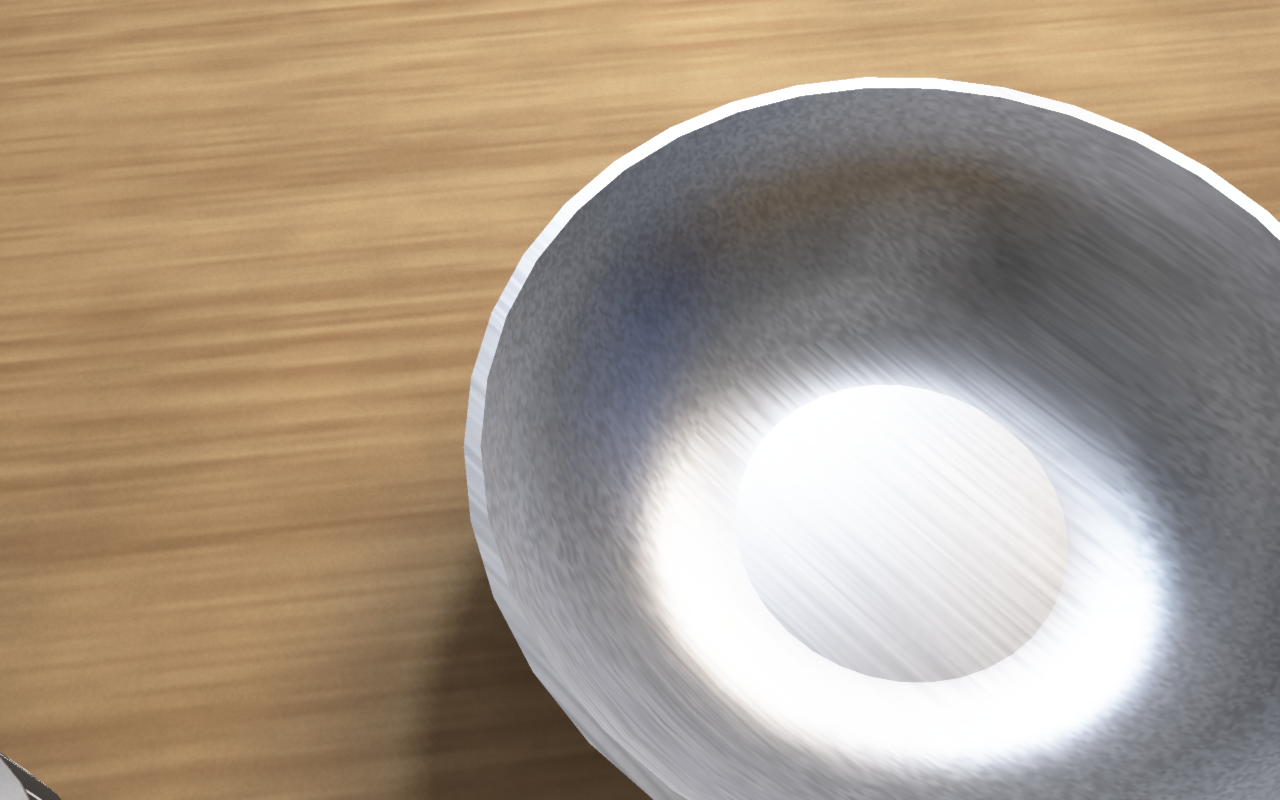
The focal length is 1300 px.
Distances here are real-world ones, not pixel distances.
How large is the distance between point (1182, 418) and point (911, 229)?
0.070 meters

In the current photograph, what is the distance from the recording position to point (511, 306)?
0.807ft

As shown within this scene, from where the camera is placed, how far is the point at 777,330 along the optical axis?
28.9 centimetres

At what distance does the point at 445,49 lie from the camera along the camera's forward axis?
0.349m

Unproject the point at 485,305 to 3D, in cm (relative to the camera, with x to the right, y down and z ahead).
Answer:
(-3.6, -2.2, 30.4)

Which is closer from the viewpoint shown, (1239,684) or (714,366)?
(1239,684)

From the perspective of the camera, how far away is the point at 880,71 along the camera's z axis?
1.125 feet

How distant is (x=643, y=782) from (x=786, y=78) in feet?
0.676

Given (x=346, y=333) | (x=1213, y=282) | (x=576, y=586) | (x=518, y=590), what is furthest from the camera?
(x=346, y=333)

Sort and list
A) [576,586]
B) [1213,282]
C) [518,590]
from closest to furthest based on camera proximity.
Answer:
1. [518,590]
2. [576,586]
3. [1213,282]

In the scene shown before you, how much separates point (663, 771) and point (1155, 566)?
113 mm

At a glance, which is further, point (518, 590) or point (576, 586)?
point (576, 586)

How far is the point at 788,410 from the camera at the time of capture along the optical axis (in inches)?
11.14

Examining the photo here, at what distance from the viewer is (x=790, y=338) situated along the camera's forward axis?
0.952 feet

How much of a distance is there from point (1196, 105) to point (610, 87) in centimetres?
15.2

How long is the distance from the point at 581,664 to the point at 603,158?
5.81 inches

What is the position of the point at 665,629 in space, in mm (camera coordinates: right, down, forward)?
(5, 44, 250)

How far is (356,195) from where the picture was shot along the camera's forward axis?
0.322m

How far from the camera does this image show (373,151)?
0.330m

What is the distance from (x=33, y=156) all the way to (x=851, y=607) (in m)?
0.233

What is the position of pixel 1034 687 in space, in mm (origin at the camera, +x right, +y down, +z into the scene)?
(76, 55, 249)

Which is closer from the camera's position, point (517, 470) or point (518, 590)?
point (518, 590)

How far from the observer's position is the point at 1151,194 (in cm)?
27.0
